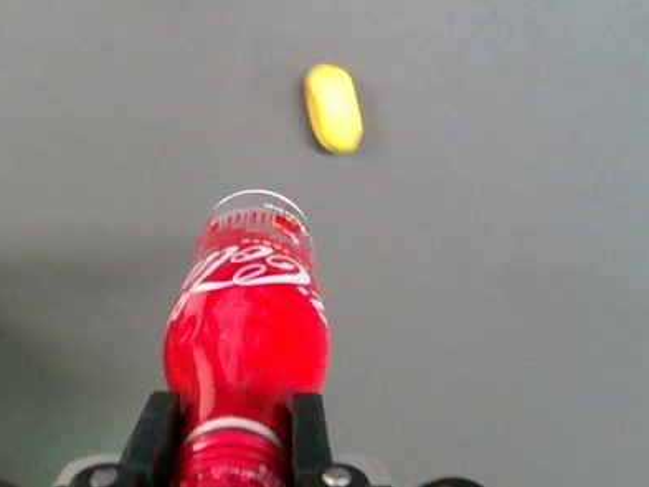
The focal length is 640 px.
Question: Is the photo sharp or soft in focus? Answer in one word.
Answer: Soft

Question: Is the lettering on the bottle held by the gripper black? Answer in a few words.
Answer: No, the large lettering is white.

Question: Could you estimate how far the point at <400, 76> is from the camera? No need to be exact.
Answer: 25 in

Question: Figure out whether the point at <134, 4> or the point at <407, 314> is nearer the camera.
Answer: the point at <134, 4>

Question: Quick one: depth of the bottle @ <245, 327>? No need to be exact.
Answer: 7 in

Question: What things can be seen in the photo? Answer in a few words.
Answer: A Coca-Cola bottle, a small yellow object, gripper fingers and a grey surface

